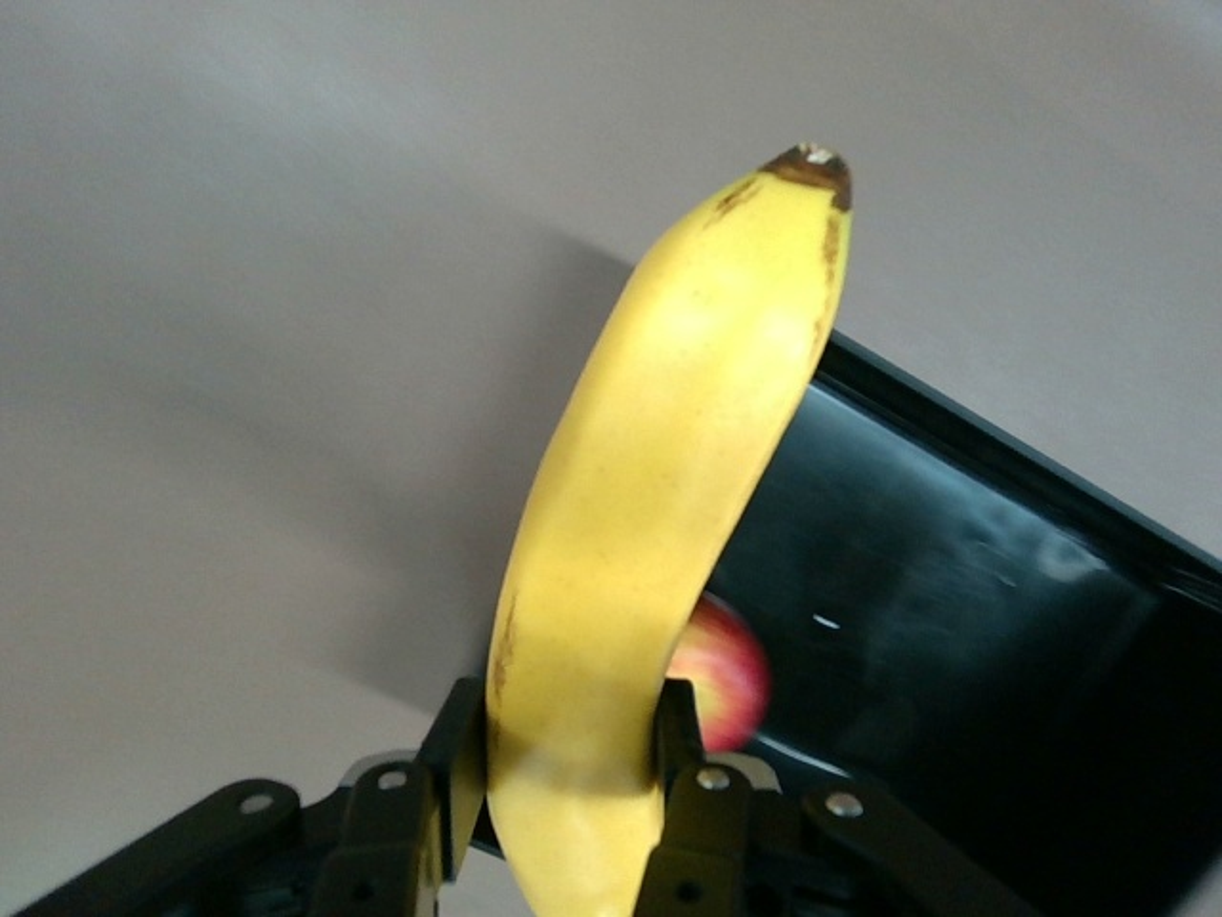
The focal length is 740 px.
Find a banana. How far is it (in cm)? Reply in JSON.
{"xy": [669, 497], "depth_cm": 12.9}
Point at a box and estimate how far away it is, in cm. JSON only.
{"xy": [993, 631], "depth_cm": 39.0}
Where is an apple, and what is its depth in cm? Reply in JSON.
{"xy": [730, 681], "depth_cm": 31.9}
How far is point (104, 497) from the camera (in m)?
0.356
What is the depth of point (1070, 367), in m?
0.357
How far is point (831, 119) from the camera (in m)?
0.326
